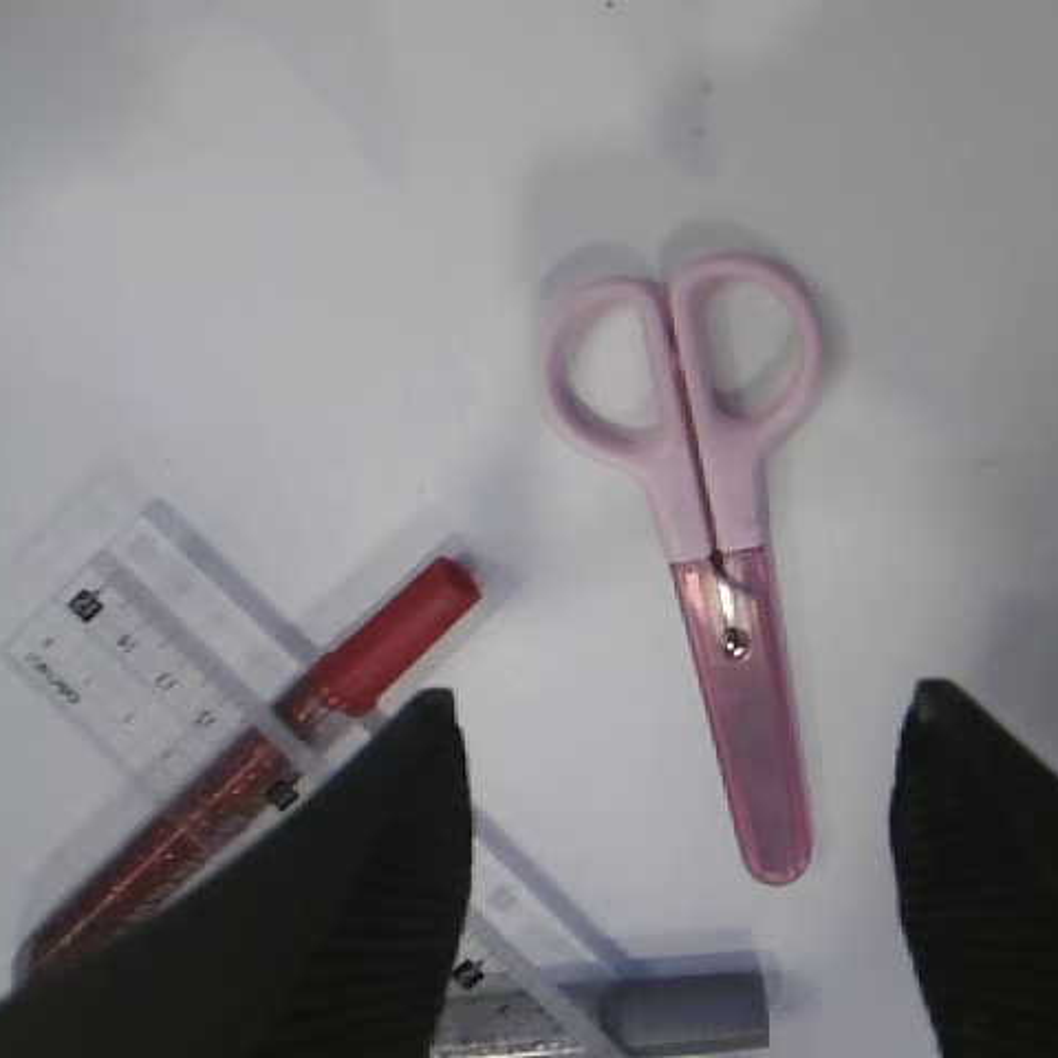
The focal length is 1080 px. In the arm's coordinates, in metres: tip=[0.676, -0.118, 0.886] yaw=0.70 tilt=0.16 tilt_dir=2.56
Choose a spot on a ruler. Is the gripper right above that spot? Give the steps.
Ruler: at (131, 662)
Going straight down, the gripper lands at: (687, 501)
Offset right in the picture ~ -0.102 m
Offset up in the picture ~ -0.029 m
Picture right, in the arm's axes = (cos(yaw), sin(yaw)) = (cos(0.70), sin(0.70)) = (0.765, 0.644)
Picture up, in the arm's axes = (-sin(yaw), cos(yaw)) = (-0.644, 0.765)
Move = offset right * picture right + offset up * picture up = -0.102 * (0.765, 0.644) + (-0.029) * (-0.644, 0.765) = (-0.059, -0.088) m
Target = tip + move = (0.676, -0.118) + (-0.059, -0.088) = (0.617, -0.206) m
Distance to move = sqrt((-0.059)**2 + (-0.088)**2) = 0.106 m
Lined up (within 0.02 m)? 0.106 >= 0.02, so no
